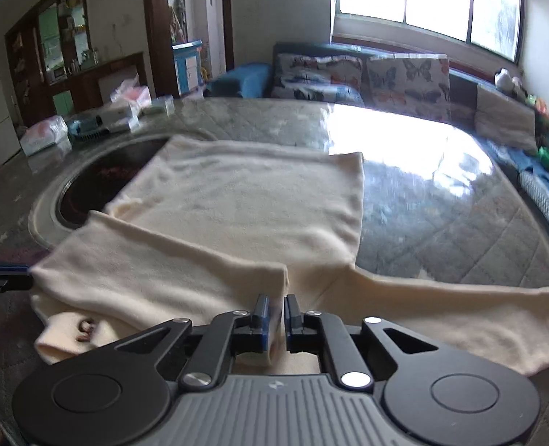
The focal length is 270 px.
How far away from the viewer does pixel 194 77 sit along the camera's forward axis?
3107mm

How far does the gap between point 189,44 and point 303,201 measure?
342.3cm

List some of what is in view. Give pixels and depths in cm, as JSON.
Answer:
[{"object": "sleeve", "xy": [458, 322], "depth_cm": 15.5}, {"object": "sweater", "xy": [240, 216], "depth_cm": 25.0}]

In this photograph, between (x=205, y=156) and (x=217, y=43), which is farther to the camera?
(x=217, y=43)

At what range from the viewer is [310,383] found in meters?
0.051

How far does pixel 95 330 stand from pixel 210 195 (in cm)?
17.7

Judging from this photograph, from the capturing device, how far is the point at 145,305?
16.7 cm

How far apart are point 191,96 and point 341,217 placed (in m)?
3.392

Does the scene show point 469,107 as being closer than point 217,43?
Yes

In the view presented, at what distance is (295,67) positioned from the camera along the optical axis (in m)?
1.638

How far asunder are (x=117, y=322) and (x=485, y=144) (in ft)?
6.281

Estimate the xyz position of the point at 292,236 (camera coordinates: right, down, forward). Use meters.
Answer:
(0.015, 0.011, 0.228)

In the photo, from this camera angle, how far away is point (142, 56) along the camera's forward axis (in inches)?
78.21

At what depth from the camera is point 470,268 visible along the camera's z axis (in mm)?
202

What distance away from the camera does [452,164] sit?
0.354 m

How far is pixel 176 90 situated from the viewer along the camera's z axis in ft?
7.857

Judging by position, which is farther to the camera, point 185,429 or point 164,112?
point 164,112

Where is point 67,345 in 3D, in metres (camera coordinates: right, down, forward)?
(-0.140, 0.080, 0.127)
